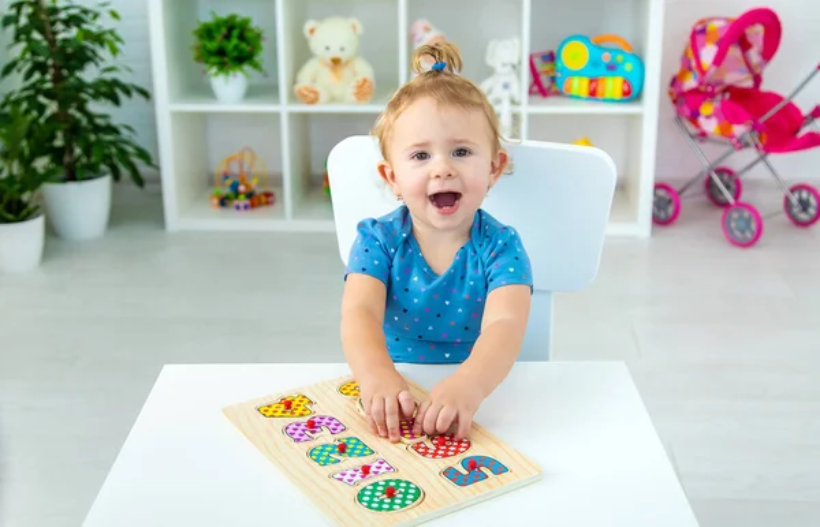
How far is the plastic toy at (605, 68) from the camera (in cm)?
325.6
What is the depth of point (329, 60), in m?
3.271
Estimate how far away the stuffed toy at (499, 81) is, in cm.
322.9
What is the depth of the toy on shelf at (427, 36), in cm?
331.6
